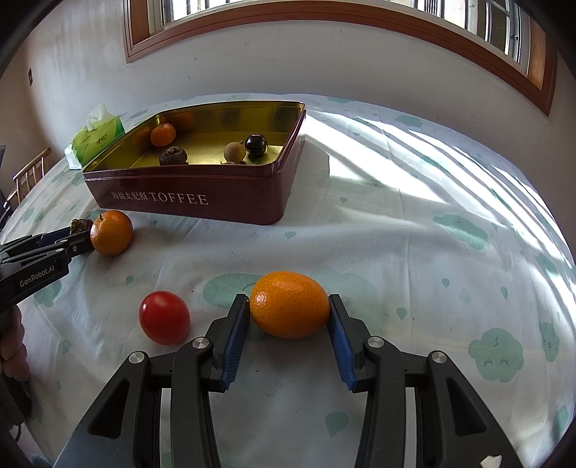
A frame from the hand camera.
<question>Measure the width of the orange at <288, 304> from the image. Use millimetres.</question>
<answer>39 millimetres</answer>
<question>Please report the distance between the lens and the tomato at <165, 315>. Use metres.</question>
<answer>0.098 metres</answer>
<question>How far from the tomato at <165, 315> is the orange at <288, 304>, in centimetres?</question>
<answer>6.4 centimetres</answer>
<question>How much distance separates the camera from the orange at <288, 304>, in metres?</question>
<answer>0.098 metres</answer>
